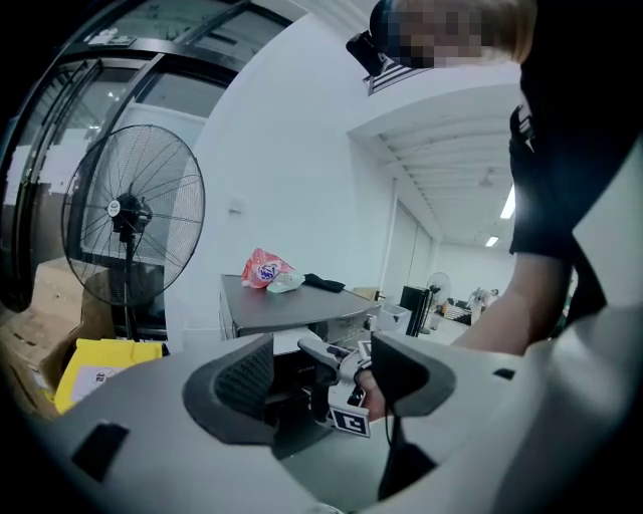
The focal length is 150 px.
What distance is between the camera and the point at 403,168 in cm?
210.3

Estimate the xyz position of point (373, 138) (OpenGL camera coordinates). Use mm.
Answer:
(633, 1513, -1578)

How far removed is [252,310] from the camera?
0.38 m

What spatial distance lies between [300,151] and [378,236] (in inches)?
56.48

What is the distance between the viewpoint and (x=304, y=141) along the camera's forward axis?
1.12 metres

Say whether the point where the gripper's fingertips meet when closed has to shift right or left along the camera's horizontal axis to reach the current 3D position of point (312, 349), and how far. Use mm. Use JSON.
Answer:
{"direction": "left", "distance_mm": 26}

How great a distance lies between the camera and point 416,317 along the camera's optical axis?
2248 millimetres

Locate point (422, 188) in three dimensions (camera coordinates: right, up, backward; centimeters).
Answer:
(194.4, 135.2, -251.2)

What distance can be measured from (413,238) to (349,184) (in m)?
2.54

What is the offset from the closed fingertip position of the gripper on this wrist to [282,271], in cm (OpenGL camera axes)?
(-16.9, -0.5, -48.1)

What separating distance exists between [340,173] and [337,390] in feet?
5.36

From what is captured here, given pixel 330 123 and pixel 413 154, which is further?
pixel 413 154

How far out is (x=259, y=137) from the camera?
889 millimetres

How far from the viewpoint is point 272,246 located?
1.10 meters

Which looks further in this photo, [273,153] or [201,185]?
[273,153]

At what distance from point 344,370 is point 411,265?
3770mm

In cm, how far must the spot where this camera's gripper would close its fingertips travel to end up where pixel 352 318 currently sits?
42.9

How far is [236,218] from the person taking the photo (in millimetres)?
908

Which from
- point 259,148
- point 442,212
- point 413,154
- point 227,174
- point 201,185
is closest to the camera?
point 201,185

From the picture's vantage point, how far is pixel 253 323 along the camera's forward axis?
316 mm

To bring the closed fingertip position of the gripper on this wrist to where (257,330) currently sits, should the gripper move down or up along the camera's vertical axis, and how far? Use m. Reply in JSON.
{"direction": "down", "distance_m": 0.116}

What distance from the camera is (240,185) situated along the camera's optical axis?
88.7 centimetres

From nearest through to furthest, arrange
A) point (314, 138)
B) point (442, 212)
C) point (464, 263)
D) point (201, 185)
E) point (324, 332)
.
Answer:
1. point (324, 332)
2. point (201, 185)
3. point (314, 138)
4. point (442, 212)
5. point (464, 263)

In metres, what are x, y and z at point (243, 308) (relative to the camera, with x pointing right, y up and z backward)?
(-0.218, -0.142, -0.374)

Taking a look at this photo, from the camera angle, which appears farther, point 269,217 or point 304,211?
point 304,211

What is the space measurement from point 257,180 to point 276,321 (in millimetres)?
987

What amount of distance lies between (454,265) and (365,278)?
4460 mm
